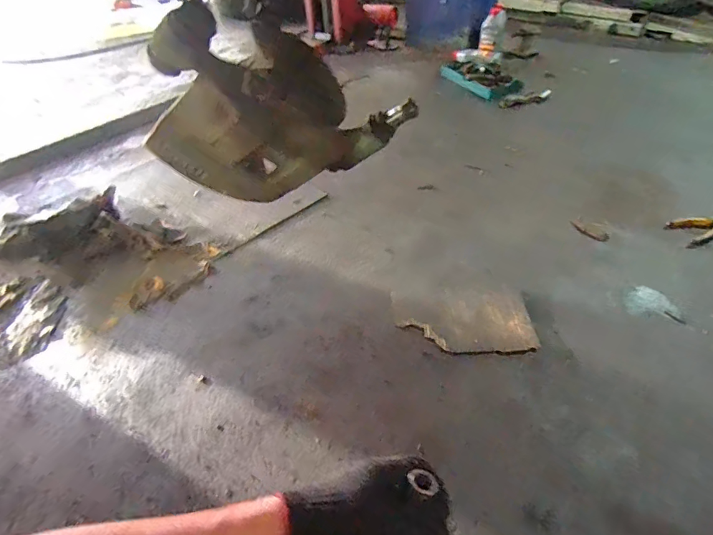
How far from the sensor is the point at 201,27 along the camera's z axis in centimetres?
28.4

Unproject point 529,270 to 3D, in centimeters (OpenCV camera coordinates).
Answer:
(48.7, 1.0, 116.7)

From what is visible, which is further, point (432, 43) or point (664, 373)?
point (432, 43)

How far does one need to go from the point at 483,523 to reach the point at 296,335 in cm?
54.5

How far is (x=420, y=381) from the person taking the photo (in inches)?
34.93

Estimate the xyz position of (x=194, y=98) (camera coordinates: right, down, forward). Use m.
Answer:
(-0.117, -0.123, 0.306)

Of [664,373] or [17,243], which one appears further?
[17,243]

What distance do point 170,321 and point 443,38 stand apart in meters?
2.103

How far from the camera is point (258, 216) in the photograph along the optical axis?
1323 millimetres

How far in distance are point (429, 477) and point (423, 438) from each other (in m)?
0.447

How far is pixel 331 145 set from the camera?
364 mm

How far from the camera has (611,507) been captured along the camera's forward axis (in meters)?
0.699

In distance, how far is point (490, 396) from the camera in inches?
32.80

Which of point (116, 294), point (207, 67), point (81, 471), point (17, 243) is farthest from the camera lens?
point (17, 243)

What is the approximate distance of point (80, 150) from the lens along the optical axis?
169.0 centimetres

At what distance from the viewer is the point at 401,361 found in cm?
93.5

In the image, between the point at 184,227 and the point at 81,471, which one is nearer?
the point at 81,471

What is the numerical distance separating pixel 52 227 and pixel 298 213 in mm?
742

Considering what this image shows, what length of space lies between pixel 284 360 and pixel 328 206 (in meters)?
0.628

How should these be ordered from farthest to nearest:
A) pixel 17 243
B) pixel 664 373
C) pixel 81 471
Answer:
pixel 17 243, pixel 664 373, pixel 81 471

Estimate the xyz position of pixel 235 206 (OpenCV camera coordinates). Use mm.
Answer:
(-386, -197, 1351)

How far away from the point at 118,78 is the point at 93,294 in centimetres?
170.4

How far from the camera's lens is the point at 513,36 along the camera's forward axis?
93.94 inches
